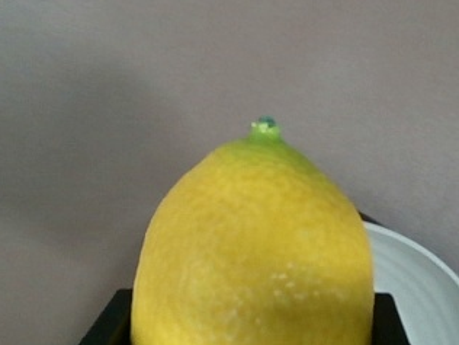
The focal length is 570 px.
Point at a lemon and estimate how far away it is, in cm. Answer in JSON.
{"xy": [250, 334], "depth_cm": 11.6}
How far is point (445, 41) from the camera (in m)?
0.286
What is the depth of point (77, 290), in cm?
26.1
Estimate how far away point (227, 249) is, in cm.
12.2
